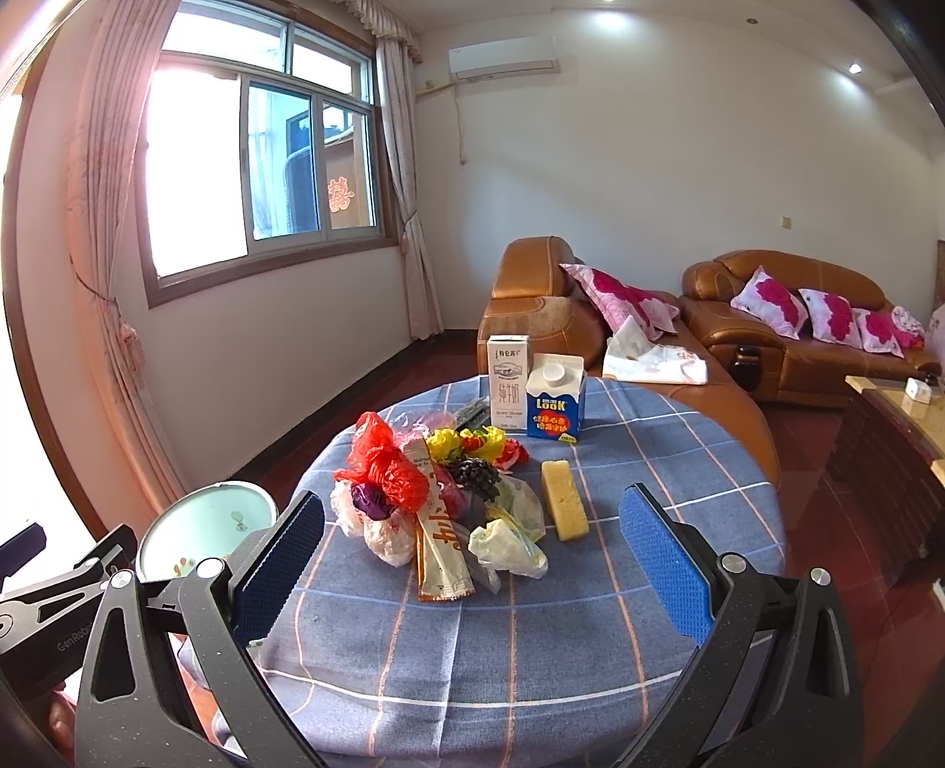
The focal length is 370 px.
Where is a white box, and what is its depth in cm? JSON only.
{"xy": [507, 353], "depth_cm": 48.1}
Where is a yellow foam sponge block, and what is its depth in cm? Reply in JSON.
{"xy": [562, 500], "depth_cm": 33.7}
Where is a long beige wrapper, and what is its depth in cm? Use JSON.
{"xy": [444, 577], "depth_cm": 26.9}
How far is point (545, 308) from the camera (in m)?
1.30
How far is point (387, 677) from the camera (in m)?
0.19
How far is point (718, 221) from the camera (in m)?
1.96
